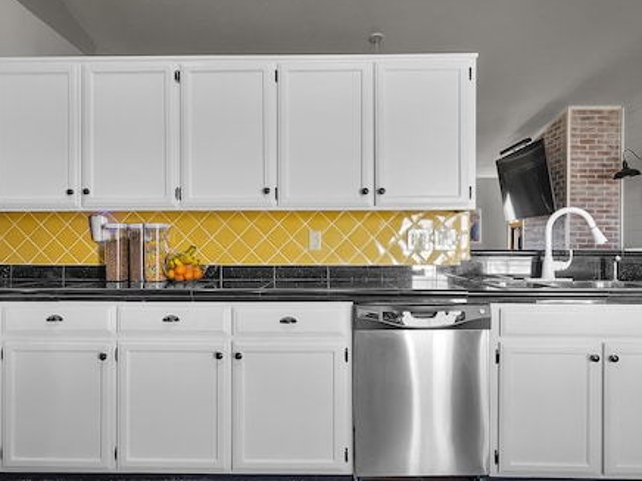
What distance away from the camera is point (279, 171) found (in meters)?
2.56

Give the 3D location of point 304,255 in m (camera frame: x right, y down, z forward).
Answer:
(-0.10, 0.09, 2.85)

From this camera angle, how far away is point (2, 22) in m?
2.69

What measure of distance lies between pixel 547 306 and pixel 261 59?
1.87 metres

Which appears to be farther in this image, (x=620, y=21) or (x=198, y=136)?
(x=620, y=21)

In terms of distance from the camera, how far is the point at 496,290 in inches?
87.1

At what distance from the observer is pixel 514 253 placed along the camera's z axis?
2.92 metres

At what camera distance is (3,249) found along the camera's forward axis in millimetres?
2834

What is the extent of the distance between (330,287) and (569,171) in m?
4.38

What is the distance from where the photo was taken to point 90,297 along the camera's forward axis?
2209 mm

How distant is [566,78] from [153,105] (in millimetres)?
3943

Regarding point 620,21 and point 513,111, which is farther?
point 513,111

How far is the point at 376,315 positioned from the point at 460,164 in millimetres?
973

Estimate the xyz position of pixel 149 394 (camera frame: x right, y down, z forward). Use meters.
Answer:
(-0.78, 0.71, 2.20)

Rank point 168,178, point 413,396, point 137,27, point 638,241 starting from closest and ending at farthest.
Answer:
1. point 413,396
2. point 168,178
3. point 137,27
4. point 638,241

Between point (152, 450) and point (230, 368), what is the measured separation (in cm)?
52

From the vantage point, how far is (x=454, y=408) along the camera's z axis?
2173 mm

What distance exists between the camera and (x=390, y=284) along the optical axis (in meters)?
2.66

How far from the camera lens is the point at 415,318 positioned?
2.16m

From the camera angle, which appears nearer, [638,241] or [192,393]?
[192,393]

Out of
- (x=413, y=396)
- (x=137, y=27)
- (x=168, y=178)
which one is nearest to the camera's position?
(x=413, y=396)

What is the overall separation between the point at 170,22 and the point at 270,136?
1.51 m

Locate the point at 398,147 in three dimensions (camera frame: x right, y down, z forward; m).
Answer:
(0.41, -0.49, 2.56)
